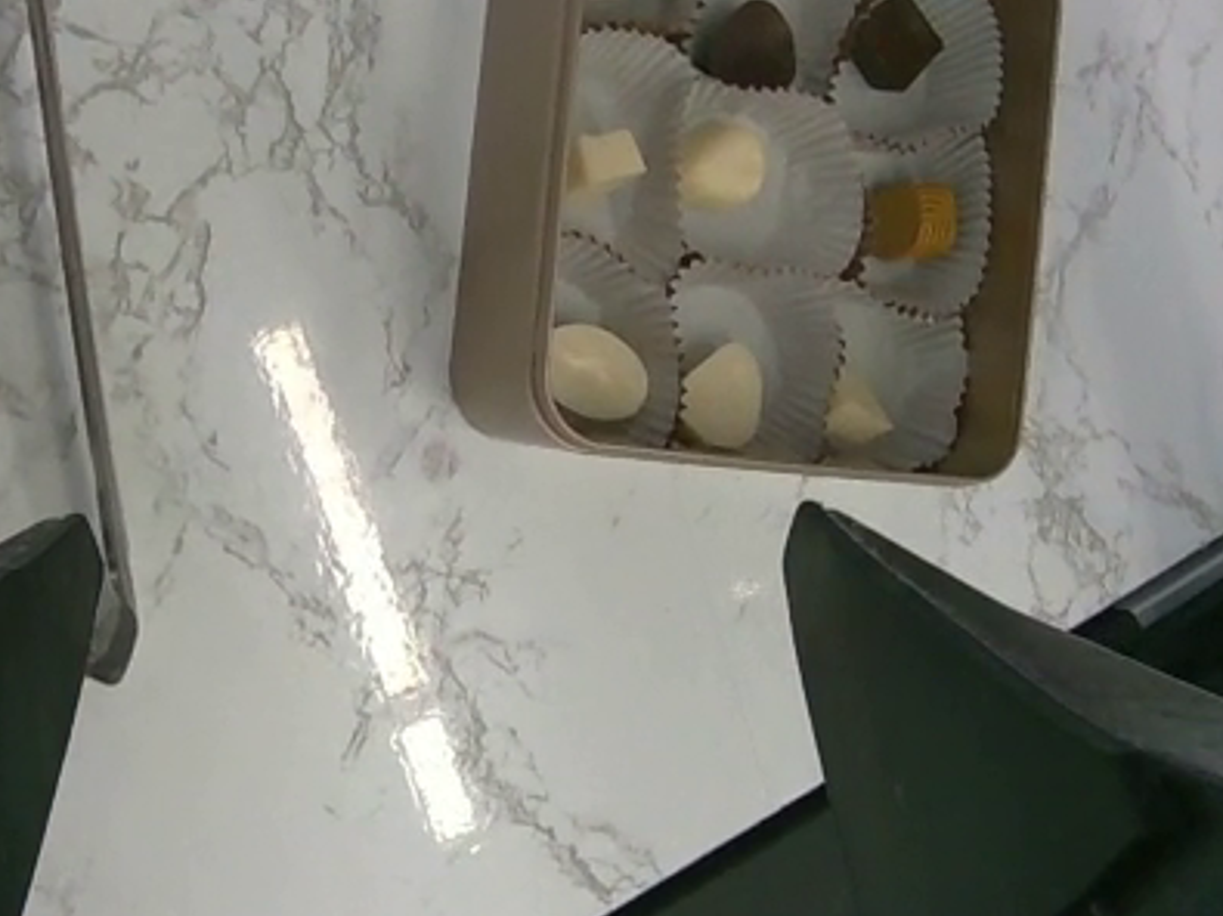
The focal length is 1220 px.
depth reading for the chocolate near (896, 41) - 426 mm
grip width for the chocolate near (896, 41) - 31 mm
